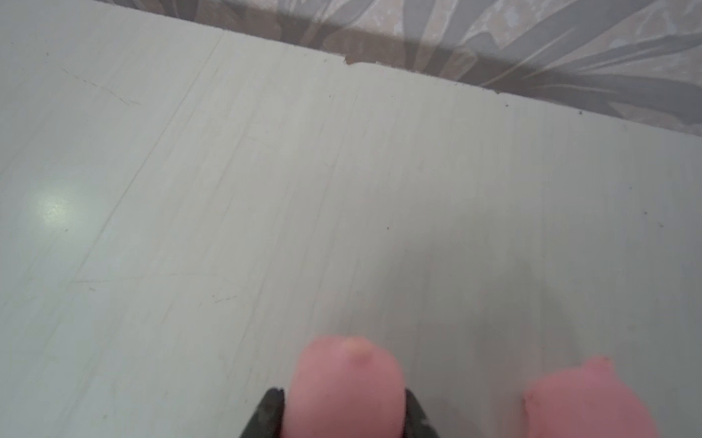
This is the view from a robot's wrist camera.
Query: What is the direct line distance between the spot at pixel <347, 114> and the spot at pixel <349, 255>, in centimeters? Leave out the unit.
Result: 6.6
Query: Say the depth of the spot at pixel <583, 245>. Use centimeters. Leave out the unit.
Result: 13.8
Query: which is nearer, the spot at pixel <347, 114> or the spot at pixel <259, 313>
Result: spot at pixel <259, 313>
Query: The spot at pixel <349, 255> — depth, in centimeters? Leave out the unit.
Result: 13.0
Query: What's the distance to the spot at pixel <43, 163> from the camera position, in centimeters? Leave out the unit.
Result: 13.8
